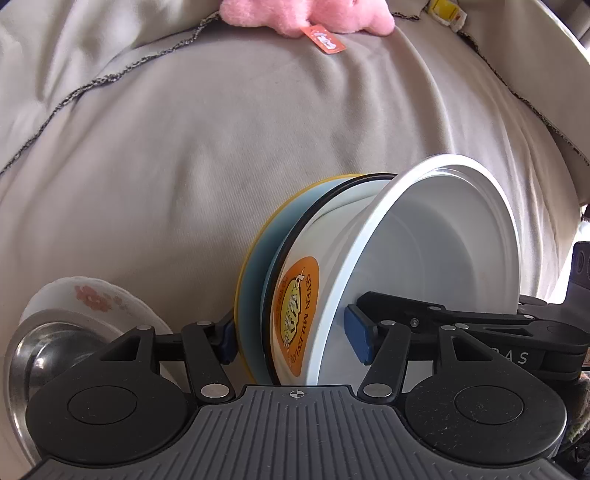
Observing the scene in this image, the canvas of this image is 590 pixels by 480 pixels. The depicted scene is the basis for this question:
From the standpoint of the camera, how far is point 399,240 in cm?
14.2

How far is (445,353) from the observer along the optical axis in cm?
7.1

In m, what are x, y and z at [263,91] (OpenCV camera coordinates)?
(-0.033, -0.150, 0.242)

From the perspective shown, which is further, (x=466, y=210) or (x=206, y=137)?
(x=206, y=137)

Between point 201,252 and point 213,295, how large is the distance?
3.4 centimetres

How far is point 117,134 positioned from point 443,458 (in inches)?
12.03

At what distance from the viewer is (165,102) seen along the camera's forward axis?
226mm

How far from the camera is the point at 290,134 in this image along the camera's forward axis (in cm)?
23.5

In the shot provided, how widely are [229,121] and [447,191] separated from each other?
0.19 meters

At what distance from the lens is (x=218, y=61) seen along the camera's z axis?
24.6 cm

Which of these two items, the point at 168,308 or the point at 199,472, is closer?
the point at 199,472

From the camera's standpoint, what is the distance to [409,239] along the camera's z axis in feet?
0.46

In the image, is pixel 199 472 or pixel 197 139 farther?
pixel 197 139

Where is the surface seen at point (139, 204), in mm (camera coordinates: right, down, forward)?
(-131, -34, 203)

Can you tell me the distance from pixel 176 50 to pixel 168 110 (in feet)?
0.34

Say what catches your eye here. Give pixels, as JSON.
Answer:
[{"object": "steel bowl", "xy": [33, 355]}]

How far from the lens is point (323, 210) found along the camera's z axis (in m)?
0.12

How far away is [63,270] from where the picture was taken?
179 millimetres
